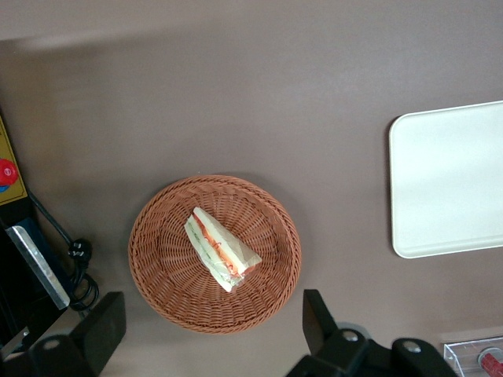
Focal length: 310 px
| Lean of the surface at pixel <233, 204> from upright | 86 deg |
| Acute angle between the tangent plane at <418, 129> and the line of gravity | 90 deg |
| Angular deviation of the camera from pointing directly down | 12 deg |
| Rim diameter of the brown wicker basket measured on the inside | 0.278 m |
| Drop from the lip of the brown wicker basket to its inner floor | 0.044 m |
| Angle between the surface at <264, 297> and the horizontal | 42 deg |
